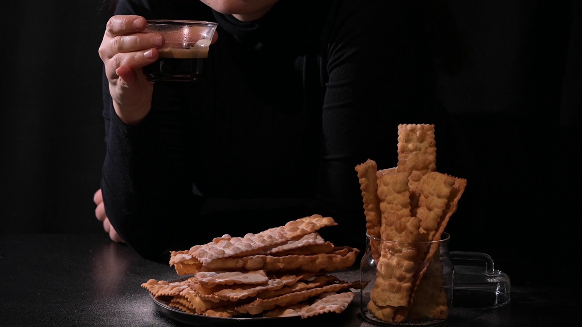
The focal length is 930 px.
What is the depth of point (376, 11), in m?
1.31
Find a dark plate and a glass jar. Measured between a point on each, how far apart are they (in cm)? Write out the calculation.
Dark plate: at (237, 320), depth ~ 87.4 cm
Glass jar: at (406, 281), depth ~ 87.3 cm
Gap across the image ~ 16.3 cm
Depth gap = 87.4 - 87.3 = 0.1 cm
Distance = sqrt(gap across the image**2 + depth gap**2) = sqrt(16.3**2 + 0.1**2) = 16.3 cm
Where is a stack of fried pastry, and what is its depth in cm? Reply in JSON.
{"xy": [262, 274], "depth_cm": 89.6}
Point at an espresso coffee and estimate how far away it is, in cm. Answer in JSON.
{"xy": [178, 64], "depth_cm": 104.2}
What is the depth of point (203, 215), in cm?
134.3
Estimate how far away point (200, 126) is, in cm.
141.5
